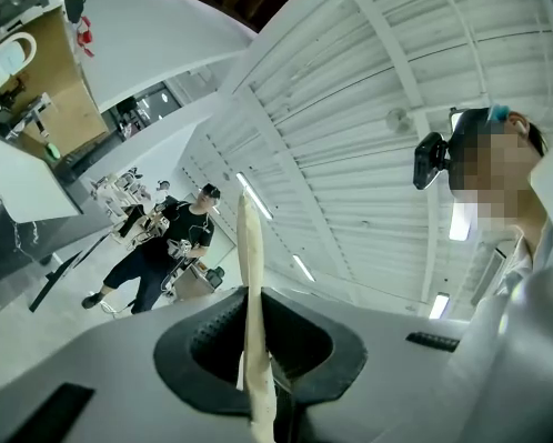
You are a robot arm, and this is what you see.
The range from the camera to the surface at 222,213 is 6.5 m.
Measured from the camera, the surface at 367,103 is 1.4 m away.
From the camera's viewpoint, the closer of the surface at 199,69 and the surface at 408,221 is the surface at 408,221.
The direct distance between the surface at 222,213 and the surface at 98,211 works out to 5.9 m.
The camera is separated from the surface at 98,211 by 0.6 m.
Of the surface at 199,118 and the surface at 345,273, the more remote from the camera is the surface at 345,273.
